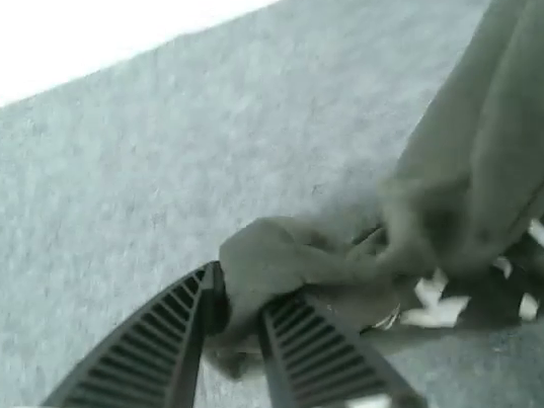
> Which is farther from the spot the photo was taken from, pixel (7, 11) or pixel (142, 358)?
(A) pixel (7, 11)
(B) pixel (142, 358)
A
> Which is farther from the spot the photo was taken from, pixel (357, 393) or pixel (313, 97)?
(A) pixel (357, 393)
(B) pixel (313, 97)
B
> What's the distance from my viewpoint to pixel (98, 143)?
(A) 481 mm
(B) 795 mm
A
> Give me the depth of pixel (228, 106).
(A) 446 mm
(B) 799 mm
(C) 249 mm
(D) 1432 mm
A
> Estimate the distance between the camera and pixel (276, 0).
(A) 852 mm
(B) 485 mm
(C) 158 mm
(D) 276 mm
B
> How far apart, point to point, are pixel (7, 11) and pixel (228, 106)?
(A) 58 mm
(B) 249 mm
(C) 120 mm
(D) 514 mm
B
